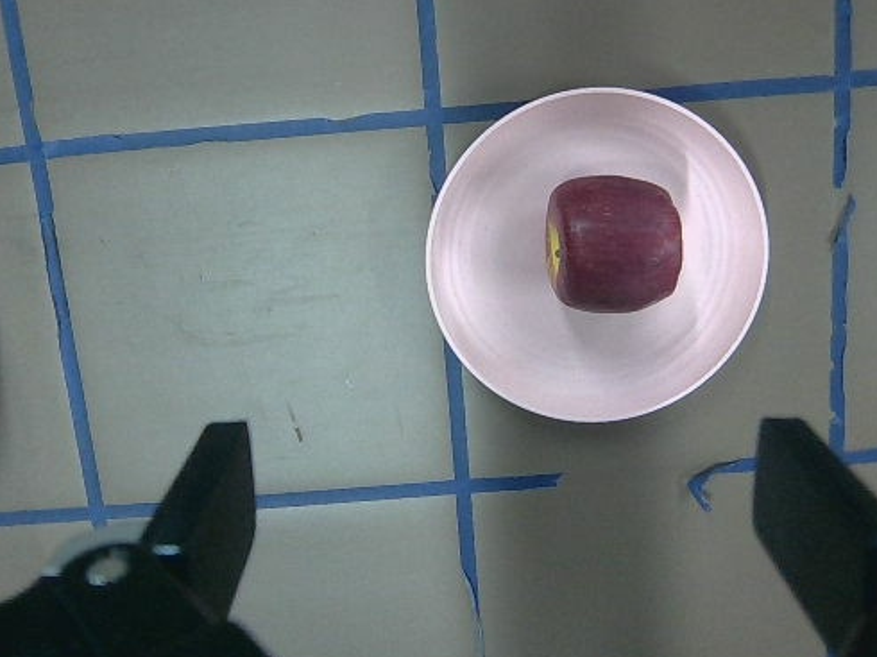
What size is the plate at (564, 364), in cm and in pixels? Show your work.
Real size ≈ 19.7 cm
Edge pixels: (476, 375), (719, 132)
Size in pixels = √((719 − 476)² + (375 − 132)²) = 344 px
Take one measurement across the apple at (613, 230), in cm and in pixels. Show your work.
Real size ≈ 7.2 cm
Edge pixels: (613, 176), (613, 312)
Size in pixels = 312 − 176 = 136 px
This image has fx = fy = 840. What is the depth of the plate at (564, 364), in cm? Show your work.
Depth = focal length × real size / size in pixels = 840 × 19.7 / 344 = 48.1 cm
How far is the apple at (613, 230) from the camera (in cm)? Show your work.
Depth = focal length × real size / size in pixels = 840 × 7.2 / 136 = 44.5 cm
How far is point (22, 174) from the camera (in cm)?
50.4
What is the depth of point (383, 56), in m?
0.490
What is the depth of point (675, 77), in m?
0.491
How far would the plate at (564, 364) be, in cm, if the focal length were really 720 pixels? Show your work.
Depth = focal length × real size / size in pixels = 720 × 19.7 / 344 = 41.2 cm
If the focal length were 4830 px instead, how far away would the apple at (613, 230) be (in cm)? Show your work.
Depth = focal length × real size / size in pixels = 4830 × 7.2 / 136 = 255.7 cm
